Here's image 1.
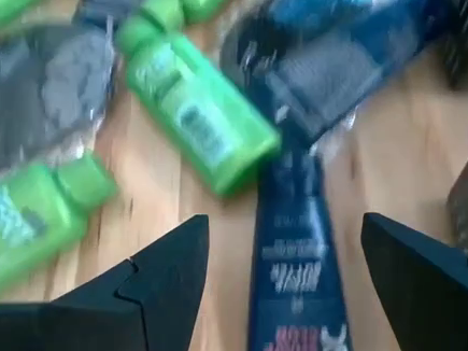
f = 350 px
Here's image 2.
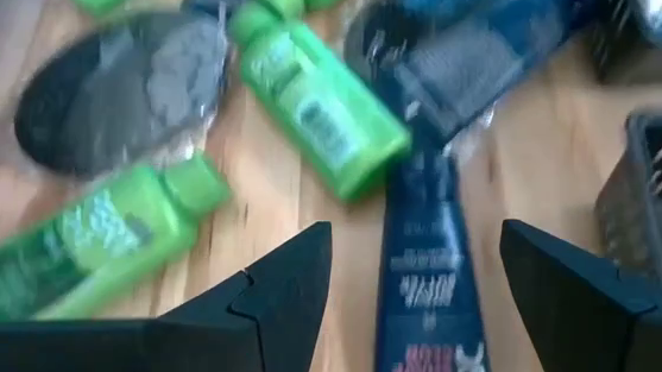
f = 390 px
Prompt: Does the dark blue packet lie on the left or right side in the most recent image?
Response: right

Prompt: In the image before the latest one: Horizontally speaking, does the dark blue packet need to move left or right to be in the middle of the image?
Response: left

